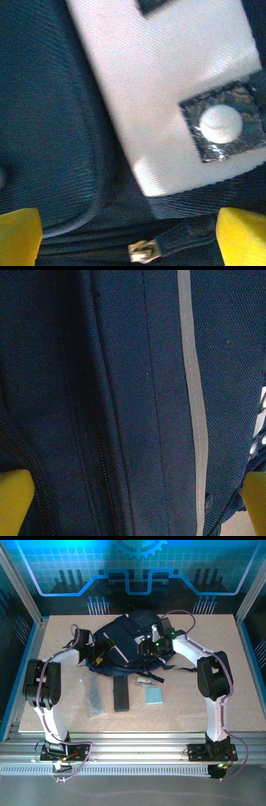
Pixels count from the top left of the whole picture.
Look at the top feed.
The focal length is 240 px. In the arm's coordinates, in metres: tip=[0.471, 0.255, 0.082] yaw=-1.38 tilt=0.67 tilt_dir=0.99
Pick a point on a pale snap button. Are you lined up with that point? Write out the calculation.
Pale snap button: at (220, 124)
Going straight down, the gripper lands at: (149, 205)
Offset right in the image ≈ 0.032 m
Offset up in the image ≈ 0.036 m
Image right, in the arm's axes = (cos(yaw), sin(yaw)) = (cos(-1.38), sin(-1.38)) = (0.190, -0.982)
Image up, in the arm's axes = (-sin(yaw), cos(yaw)) = (0.982, 0.190)
Move = offset right × image right + offset up × image up = 0.032 × (0.190, -0.982) + 0.036 × (0.982, 0.190) = (0.041, -0.025) m
Target = tip + move = (0.471, 0.255) + (0.041, -0.025) = (0.512, 0.230) m
Distance to move = √(0.041² + (-0.025)²) = 0.048 m
Lined up (within 0.02 m)? 0.048 ≥ 0.02, so no
